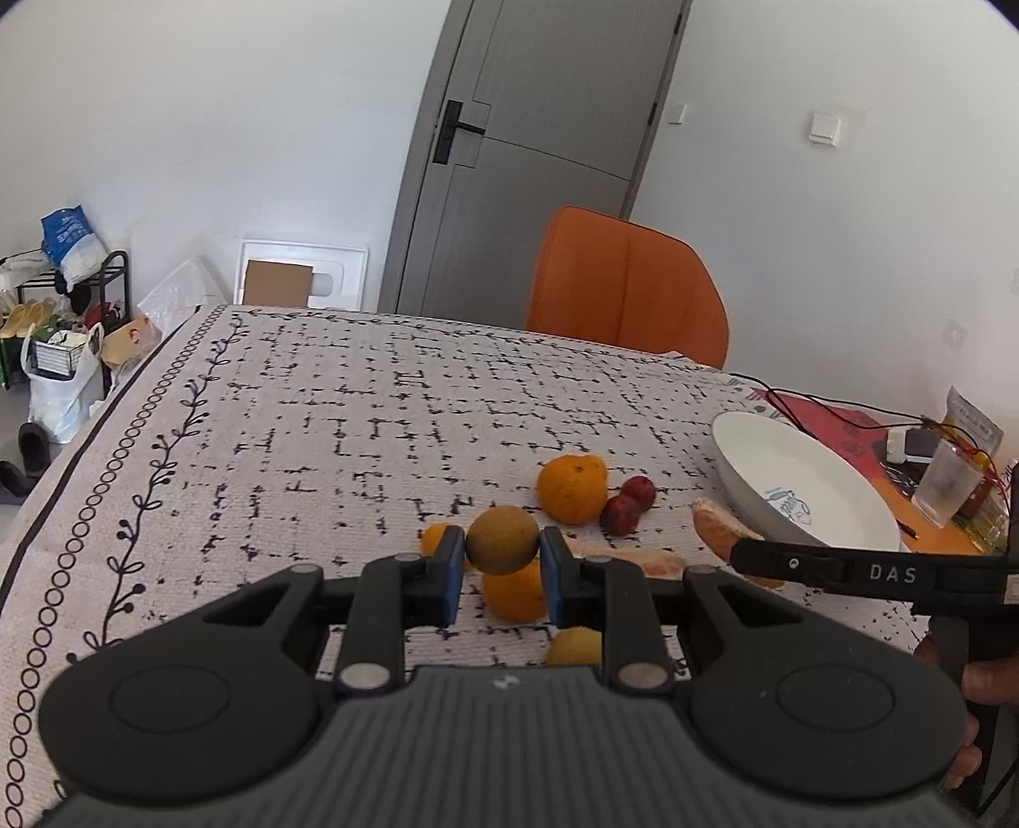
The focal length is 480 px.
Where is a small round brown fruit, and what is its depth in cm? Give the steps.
Pixel: (504, 533)
Opposite edges: (502, 506), (502, 575)
Size in the image = 575 − 506 = 69 px
Real size ≈ 2.2 cm
Distance = focal length × real size / size in the image = 480 × 2.2 / 69 = 15.3 cm
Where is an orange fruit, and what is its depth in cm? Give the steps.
Pixel: (571, 481)
Opposite edges: (537, 490), (607, 490)
Size in the image = 607 − 537 = 70 px
Real size ≈ 4.1 cm
Distance = focal length × real size / size in the image = 480 × 4.1 / 70 = 28.1 cm
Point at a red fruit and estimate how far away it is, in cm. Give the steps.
Pixel: (621, 516)
Opposite edges: (611, 535), (630, 497)
Size in the image = √((630 − 611)² + (535 − 497)²) = 42 px
Real size ≈ 2.5 cm
Distance = focal length × real size / size in the image = 480 × 2.5 / 42 = 28.6 cm
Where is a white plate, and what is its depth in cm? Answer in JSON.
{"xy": [794, 490], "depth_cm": 38.1}
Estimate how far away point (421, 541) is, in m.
0.23
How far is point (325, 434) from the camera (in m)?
0.29
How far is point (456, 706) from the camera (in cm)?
5.3
